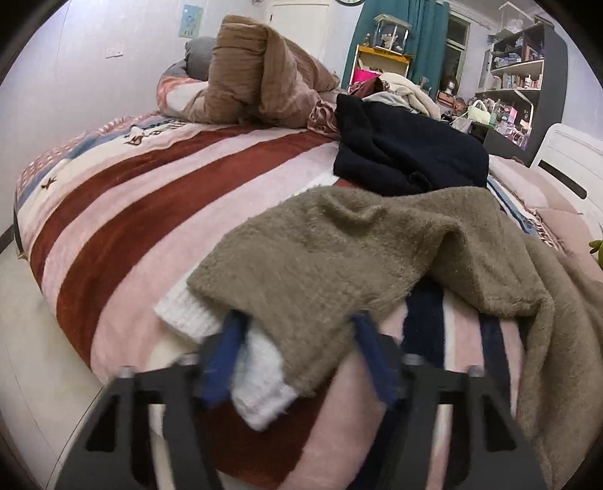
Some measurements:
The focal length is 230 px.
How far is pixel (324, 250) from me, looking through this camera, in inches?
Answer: About 5.8 in.
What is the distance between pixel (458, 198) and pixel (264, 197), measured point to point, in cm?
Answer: I get 21.9 cm.
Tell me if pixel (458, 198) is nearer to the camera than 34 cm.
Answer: Yes
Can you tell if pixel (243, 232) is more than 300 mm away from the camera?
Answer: No
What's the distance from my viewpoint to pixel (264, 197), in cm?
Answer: Its depth is about 21.9 cm.
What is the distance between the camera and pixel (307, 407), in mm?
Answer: Pixel (307, 407) sits about 93 mm away.
